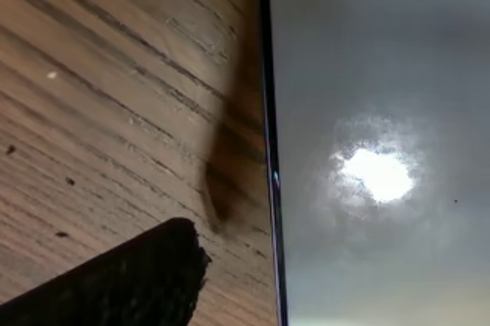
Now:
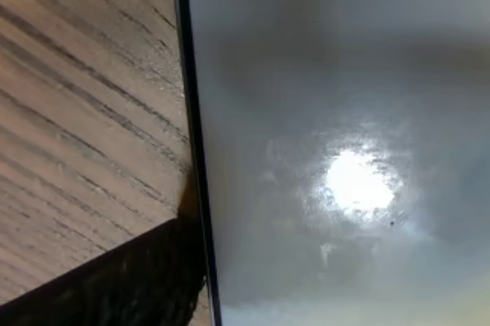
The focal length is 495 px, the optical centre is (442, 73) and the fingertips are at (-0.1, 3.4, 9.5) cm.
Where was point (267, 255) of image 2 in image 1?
[327, 233]
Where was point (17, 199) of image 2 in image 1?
[91, 181]
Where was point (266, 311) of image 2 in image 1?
[321, 285]
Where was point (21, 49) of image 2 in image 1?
[99, 36]
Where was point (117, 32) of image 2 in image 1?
[189, 19]
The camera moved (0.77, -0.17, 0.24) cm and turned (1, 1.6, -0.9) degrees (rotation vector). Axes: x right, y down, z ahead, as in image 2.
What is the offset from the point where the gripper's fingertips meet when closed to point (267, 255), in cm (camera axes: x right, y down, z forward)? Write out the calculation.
Match in image 1: (327, 233)
Lens distortion: small
With the camera's turn undone = (327, 233) rotated by (-1, -1.6, 0.9) degrees = (309, 242)
Parallax in x = 309 − 267 = 42 px
Pixels from centre = 309 − 442 = -133 px
Depth = (focal length × move right − pixels from centre × move ahead) / parallax = (495 × 0.77 − (-133) × 0.24) / 42 = (381.15 − (-31.92)) / 42 = 413.07 / 42 = 9.8 cm
Right of the camera = (x − centre x) × depth / focal length = (267 − 442) × 9.8 / 495 = -3.5 cm
Down from the camera = (y − centre y) × depth / focal length = (255 − 73) × 9.8 / 495 = 3.6 cm
Offset = (right, down, depth) − fingertips = (-3.5, 3.6, 9.8) − (-0.1, 3.4, 9.5) = (-3.4, 0.2, 0.3) cm
Between the fingers? maybe
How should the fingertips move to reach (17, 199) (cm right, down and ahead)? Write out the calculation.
Match in image 1: (91, 181)
Lens distortion: small
With the camera's turn undone = (91, 181) rotated by (-1, -1.6, 0.9) degrees = (67, 187)
Parallax in x = 67 − 17 = 50 px
Pixels from centre = 67 − 442 = -375 px
Depth = (focal length × move right − pixels from centre × move ahead) / parallax = (495 × 0.77 − (-375) × 0.24) / 50 = (381.15 − (-90)) / 50 = 471.15 / 50 = 9.4 cm
Right of the camera = (x − centre x) × depth / focal length = (17 − 442) × 9.4 / 495 = -8.1 cm
Down from the camera = (y − centre y) × depth / focal length = (199 − 73) × 9.4 / 495 = 2.4 cm
Offset = (right, down, depth) − fingertips = (-8.1, 2.4, 9.4) − (-0.1, 3.4, 9.5) = (-8.0, -1.0, -0.1) cm
Between the fingers? no
